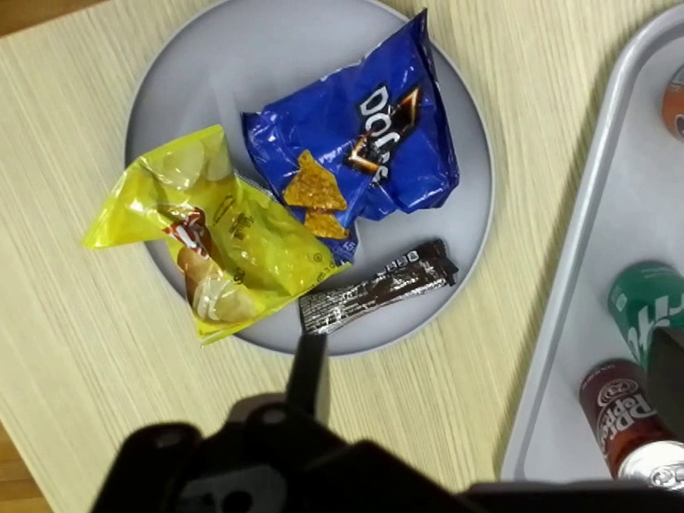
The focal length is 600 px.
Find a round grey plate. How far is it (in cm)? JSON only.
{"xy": [258, 46], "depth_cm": 40.4}
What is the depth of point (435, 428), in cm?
49.9
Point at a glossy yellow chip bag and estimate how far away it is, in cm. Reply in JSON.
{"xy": [250, 255], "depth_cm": 42.5}
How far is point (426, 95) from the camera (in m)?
0.356
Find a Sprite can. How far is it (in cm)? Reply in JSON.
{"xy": [655, 300], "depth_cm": 38.4}
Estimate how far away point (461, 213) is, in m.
0.428
